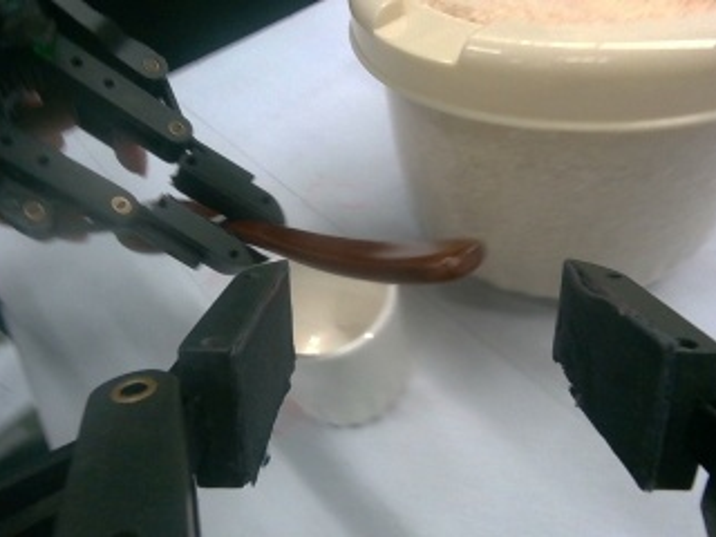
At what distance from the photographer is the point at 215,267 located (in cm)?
16.7

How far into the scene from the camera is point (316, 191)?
0.354m

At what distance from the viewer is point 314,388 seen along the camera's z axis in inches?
7.92

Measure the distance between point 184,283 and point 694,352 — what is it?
0.299 meters

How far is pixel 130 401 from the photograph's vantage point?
6.5 cm

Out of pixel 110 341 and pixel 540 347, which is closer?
pixel 540 347

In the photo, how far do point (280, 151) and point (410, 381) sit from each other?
23.0 cm

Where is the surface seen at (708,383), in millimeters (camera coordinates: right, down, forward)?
(49, 16, 66)

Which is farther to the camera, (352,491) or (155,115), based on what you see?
(352,491)

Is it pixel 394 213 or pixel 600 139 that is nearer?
pixel 600 139

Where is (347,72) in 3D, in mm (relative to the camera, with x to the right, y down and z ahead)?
(-9, -182, 453)

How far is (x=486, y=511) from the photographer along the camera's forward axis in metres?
0.200

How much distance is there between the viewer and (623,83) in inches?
5.36

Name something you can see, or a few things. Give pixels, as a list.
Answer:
- spoon handle [446, 260]

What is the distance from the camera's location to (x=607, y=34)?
0.137 meters

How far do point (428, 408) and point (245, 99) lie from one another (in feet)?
1.127

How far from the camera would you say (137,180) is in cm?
39.9
